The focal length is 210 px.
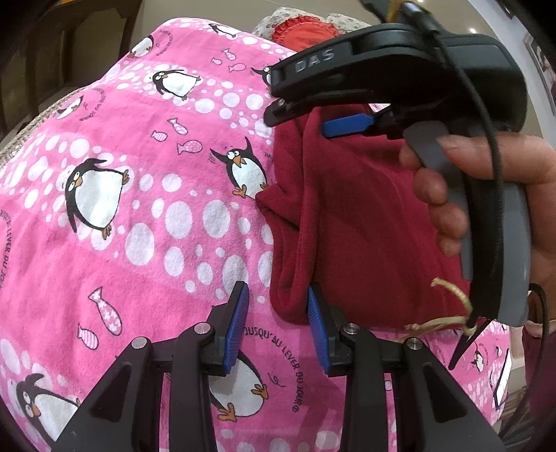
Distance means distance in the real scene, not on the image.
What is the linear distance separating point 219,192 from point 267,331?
0.092m

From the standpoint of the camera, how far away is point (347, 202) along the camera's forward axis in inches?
5.50

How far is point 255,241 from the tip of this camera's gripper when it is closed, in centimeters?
3.3

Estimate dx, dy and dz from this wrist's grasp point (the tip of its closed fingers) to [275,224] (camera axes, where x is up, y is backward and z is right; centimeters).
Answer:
(4.0, -1.0, -0.2)

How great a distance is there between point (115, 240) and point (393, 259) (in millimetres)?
178

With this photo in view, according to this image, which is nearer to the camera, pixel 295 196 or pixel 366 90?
pixel 366 90

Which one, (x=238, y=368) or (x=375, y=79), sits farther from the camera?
(x=238, y=368)

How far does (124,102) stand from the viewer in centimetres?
12.0

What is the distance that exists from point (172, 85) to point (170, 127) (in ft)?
0.215

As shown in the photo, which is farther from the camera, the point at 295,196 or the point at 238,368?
the point at 295,196

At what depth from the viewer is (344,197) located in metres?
0.140

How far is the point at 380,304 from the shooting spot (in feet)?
0.399

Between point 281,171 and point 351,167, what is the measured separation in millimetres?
56

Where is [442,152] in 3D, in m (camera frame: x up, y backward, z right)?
(0.039, -0.075, 0.080)

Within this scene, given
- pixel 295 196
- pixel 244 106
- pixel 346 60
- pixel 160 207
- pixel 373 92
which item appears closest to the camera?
pixel 346 60

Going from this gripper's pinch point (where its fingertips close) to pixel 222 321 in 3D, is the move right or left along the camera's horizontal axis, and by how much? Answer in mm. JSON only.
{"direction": "left", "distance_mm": 23}

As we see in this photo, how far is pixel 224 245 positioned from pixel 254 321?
0.047 metres

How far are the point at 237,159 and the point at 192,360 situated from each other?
5.48 inches

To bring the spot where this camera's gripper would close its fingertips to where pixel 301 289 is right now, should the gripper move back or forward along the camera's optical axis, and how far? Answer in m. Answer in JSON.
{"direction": "back", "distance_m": 0.020}

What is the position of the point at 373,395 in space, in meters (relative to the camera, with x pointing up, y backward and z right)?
(-0.047, -0.043, 0.027)

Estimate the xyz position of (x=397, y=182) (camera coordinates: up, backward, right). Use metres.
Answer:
(0.048, -0.174, 0.112)

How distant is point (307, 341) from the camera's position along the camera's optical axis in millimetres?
114

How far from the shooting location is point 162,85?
0.477ft

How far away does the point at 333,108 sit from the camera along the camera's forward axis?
0.590 feet

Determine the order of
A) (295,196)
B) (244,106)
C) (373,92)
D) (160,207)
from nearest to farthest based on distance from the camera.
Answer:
(373,92)
(160,207)
(295,196)
(244,106)

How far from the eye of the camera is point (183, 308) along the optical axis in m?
0.095

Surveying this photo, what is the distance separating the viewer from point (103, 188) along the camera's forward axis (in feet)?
0.312
